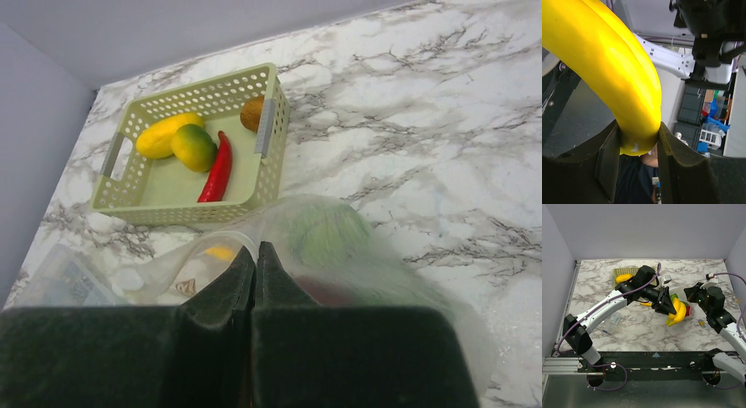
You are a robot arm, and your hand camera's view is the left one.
Could a parallel gripper set to 20 in close around the basket located at (190,210)? Yes or no?
Answer:
Yes
How far does the camera sit from the chilli located at (217,166)?
Answer:
19.3 in
